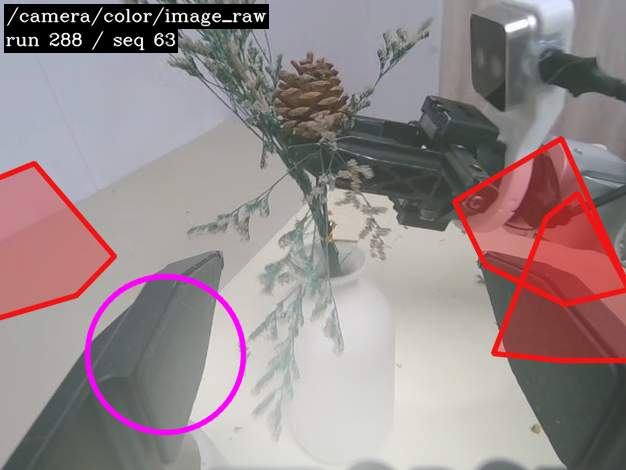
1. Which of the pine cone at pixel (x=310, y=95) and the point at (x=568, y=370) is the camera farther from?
The pine cone at pixel (x=310, y=95)
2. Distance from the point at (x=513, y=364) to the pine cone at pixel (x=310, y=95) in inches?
5.2 in
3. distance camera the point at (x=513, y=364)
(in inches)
3.5 in
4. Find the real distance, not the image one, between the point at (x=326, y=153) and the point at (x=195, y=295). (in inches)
4.3 in
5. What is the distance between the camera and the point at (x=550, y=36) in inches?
6.3 in
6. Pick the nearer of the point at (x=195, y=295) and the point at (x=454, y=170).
The point at (x=195, y=295)
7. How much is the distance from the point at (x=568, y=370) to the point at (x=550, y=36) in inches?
6.0 in
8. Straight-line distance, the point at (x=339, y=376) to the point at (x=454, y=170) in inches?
5.0 in
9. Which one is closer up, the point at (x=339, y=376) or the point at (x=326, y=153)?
The point at (x=326, y=153)
